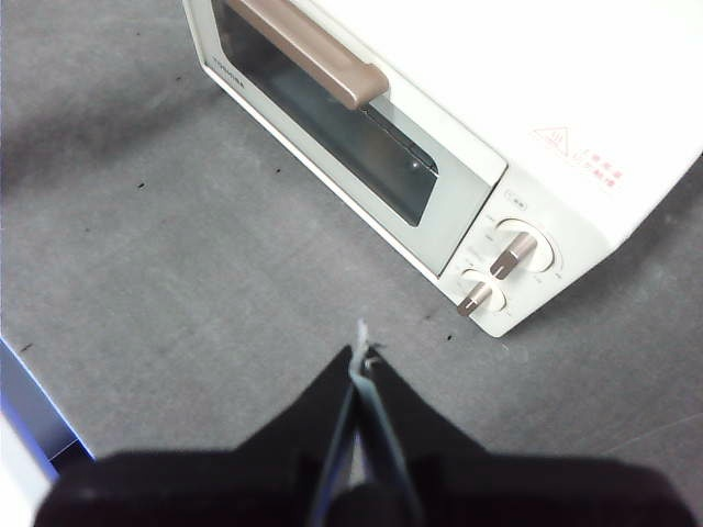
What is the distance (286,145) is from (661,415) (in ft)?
1.274

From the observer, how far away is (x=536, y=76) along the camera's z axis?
25.8cm

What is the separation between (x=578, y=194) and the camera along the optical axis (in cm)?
23.3

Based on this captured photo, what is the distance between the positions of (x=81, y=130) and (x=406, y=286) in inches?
12.95

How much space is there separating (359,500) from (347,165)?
0.994 feet

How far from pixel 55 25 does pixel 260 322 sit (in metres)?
0.381

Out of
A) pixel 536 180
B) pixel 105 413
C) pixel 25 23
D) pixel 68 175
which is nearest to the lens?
pixel 536 180

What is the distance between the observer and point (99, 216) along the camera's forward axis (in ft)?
1.392

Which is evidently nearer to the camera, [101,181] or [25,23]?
[101,181]

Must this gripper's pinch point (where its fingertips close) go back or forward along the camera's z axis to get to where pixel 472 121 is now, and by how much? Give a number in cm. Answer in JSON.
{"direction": "forward", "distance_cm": 11.3}

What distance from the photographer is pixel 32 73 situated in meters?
0.476

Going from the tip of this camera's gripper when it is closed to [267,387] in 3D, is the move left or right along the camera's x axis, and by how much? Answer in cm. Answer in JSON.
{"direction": "left", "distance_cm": 7.2}

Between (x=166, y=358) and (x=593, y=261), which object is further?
(x=166, y=358)

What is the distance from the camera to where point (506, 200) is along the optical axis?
26.3 cm

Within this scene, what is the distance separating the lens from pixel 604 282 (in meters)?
0.448

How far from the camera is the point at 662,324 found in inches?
17.24

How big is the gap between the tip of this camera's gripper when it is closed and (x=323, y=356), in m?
0.270

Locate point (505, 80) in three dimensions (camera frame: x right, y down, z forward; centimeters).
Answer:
(7.5, -9.3, 25.5)

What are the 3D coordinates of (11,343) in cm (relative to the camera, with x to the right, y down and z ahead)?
(-26.5, 6.2, 37.7)

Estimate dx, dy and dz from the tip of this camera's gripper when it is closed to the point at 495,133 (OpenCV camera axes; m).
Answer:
(0.067, -0.089, 0.110)

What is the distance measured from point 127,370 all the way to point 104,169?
0.184 metres

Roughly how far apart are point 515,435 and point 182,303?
284mm

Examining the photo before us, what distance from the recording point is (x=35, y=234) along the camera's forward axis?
0.413 metres

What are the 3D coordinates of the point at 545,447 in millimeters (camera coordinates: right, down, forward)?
(144, 144, 387)

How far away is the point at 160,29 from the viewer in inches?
20.25

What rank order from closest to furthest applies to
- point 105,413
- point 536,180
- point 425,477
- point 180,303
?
point 425,477, point 536,180, point 105,413, point 180,303

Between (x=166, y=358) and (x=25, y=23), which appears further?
(x=25, y=23)
